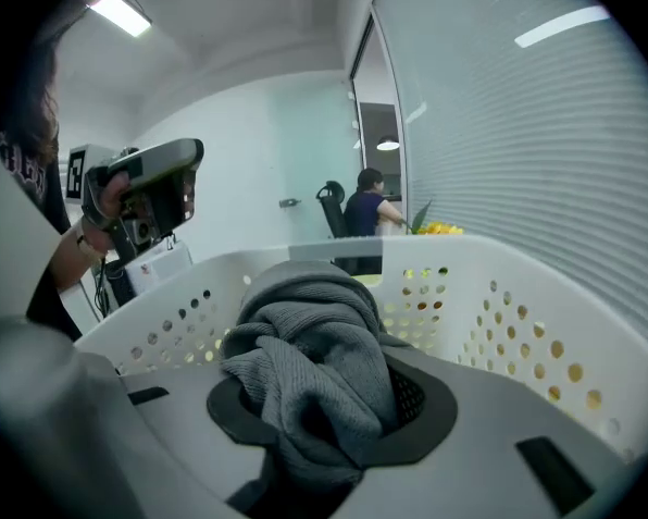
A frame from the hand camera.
Query: Give me the depth of the spot at column 264, row 190. Measure in cm. Round it. Don't use digits.
Result: one hundred sixty-nine centimetres
Query: How far off is the spot at column 384, row 230 from whoever took this picture (cm)? Round it. Don't use digits.
Result: one hundred twenty-six centimetres
Query: what's the real distance the spot at column 264, row 190 to the spot at column 194, row 252
Measure in cm. Round it. Don't use digits.
Result: one hundred thirty centimetres
Query: Estimate the distance from the camera to the spot at column 194, row 252. Measure in cm. Round it. Don't use digits.
Result: one hundred ninety-one centimetres
Query: i need the depth for the spot at column 418, row 139
Measure in cm. Round it. Don't use digits.
Result: fifty-nine centimetres
